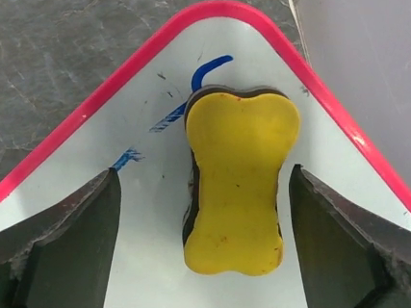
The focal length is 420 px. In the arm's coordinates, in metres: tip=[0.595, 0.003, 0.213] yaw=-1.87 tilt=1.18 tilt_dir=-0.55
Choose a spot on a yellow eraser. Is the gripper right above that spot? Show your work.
Yellow eraser: pixel (237, 178)
Going straight down, the gripper lands at: (205, 178)
Error right in the image ≈ 0.004 m
Error up in the image ≈ -0.001 m
Image right, in the arm's axes = (cos(yaw), sin(yaw)) = (cos(-1.87), sin(-1.87)) = (-0.295, -0.956)
Image up, in the arm's axes = (-sin(yaw), cos(yaw)) = (0.956, -0.295)
Move = error right · image right + error up · image up = 0.004 · (-0.295, -0.956) + (-0.001) · (0.956, -0.295) = (-0.002, -0.004) m
New position = tip + move = (0.595, 0.003) + (-0.002, -0.004) = (0.593, -0.001) m
Distance to move = √((-0.002)² + (-0.004)²) = 0.004 m
Lined up (within 0.02 m)? 0.004 < 0.02, so yes
